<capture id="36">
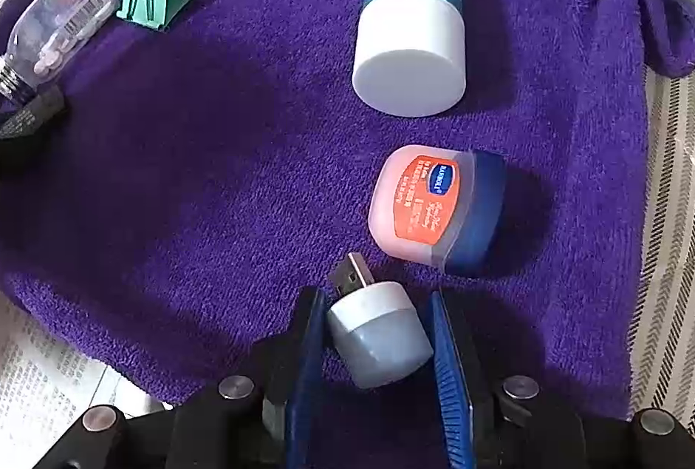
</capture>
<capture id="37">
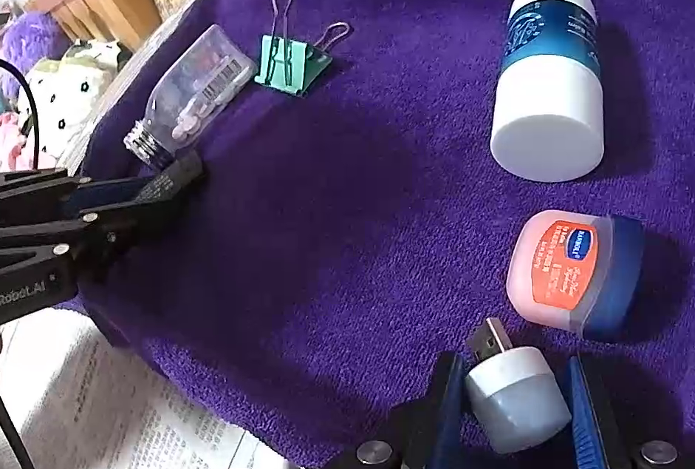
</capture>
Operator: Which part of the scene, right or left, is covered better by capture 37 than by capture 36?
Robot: left
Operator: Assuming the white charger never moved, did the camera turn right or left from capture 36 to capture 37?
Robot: left
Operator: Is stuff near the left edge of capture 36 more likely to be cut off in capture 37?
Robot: no
